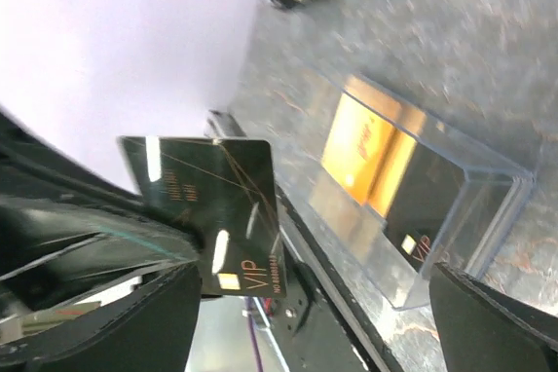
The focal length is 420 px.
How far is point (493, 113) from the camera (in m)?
0.26
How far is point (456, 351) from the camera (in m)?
0.12
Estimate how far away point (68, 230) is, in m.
0.17
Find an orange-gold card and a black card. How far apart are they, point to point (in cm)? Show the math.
Orange-gold card: pixel (361, 130), depth ≈ 34.4 cm
Black card: pixel (204, 177), depth ≈ 15.4 cm
Difference across the image ≈ 9.7 cm
Depth difference = 34.4 - 15.4 = 19.0 cm
Straight-line distance = √(difference across the image² + depth difference²) = √(9.7² + 19.0²) = 21.3 cm
